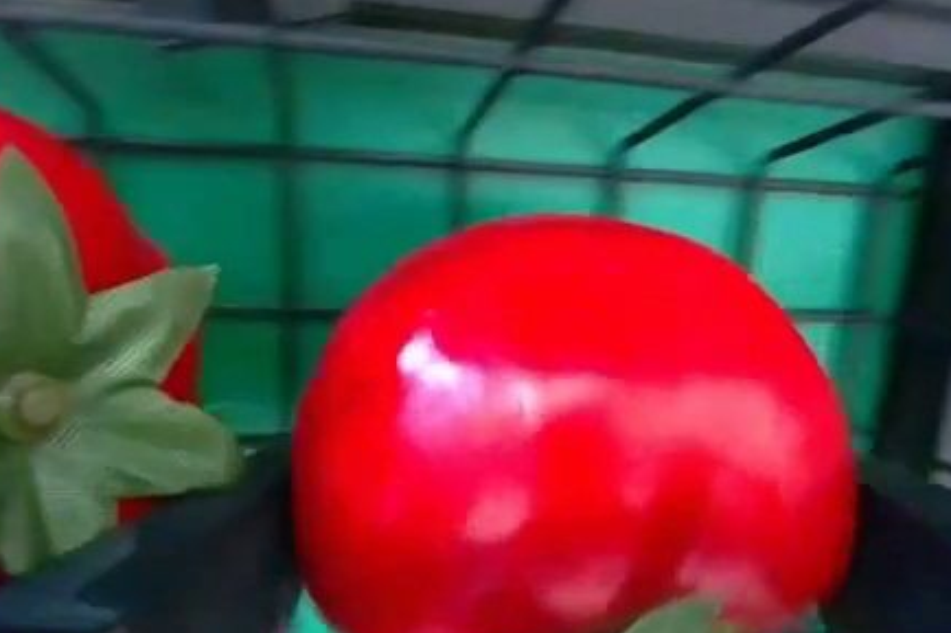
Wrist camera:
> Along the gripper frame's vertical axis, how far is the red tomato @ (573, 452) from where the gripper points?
up by 20 mm
